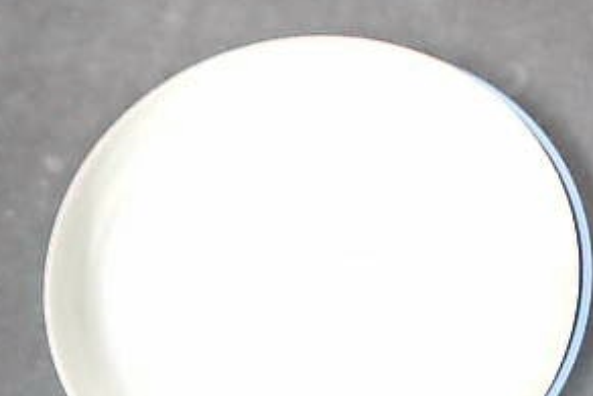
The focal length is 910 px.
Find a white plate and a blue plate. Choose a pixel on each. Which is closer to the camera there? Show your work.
White plate: at (311, 281), depth ≈ 37.5 cm
Blue plate: at (583, 285), depth ≈ 33.7 cm
Depths: 33.7 < 37.5
Answer: blue plate
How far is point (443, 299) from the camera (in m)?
0.361
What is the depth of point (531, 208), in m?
0.359
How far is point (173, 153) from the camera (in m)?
0.399
